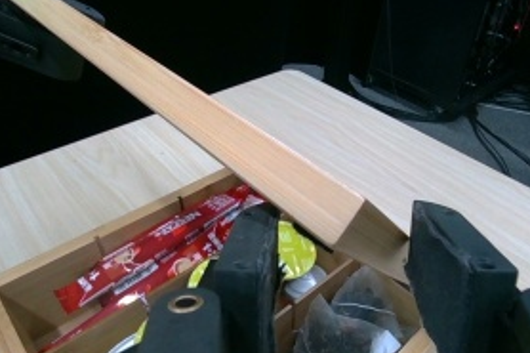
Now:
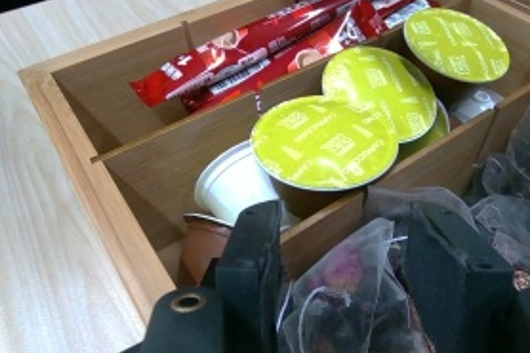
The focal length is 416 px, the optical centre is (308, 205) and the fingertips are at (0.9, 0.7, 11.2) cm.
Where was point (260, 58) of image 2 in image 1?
[149, 265]
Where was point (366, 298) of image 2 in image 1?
out of view
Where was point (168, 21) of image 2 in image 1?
[84, 237]
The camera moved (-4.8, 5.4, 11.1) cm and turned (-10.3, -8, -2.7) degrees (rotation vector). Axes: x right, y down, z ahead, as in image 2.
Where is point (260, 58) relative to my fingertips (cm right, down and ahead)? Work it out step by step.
In image 1: (149, 265)
Lens distortion: small
With the camera's turn undone = (149, 265) rotated by (10.3, 8, 2.7) degrees = (213, 183)
Disparity in y = 183 − 58 = 125 px
Pixels from centre = 183 − 205 = -22 px
Depth = (focal length × move down − pixels from centre × move ahead) ÷ disparity = (416 × 5.4 − (-22) × 11.1) ÷ 125 = (2246.4 − (-244.2)) ÷ 125 = 2490.6 ÷ 125 = 19.9 cm
Right of the camera = (x − centre x) × depth ÷ focal length = (260 − 308) × 19.9 ÷ 416 = -2.3 cm
Down from the camera = (y − centre y) × depth ÷ focal length = (58 − 205) × 19.9 ÷ 416 = -7.0 cm
From the fingertips = (right, down, depth) − fingertips = (-2.3, -7.0, 19.9) − (0.9, 0.7, 11.2) = (-3.2, -7.7, 8.7) cm
Between the fingers? no
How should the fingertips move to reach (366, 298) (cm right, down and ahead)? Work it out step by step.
In image 1: out of view, so can't triangulate
Estimated depth ≈ 11.8 cm
Right of the camera = (x − centre x) × depth ÷ focal length = (366 − 308) × 11.8 ÷ 416 = 1.6 cm
Down from the camera = (y − centre y) × depth ÷ focal length = (298 − 205) × 11.8 ÷ 416 = 2.6 cm
From the fingertips = (right, down, depth) − fingertips = (1.6, 2.6, 11.8) − (0.9, 0.7, 11.2) = (0.7, 1.9, 0.6) cm
Between the fingers? no
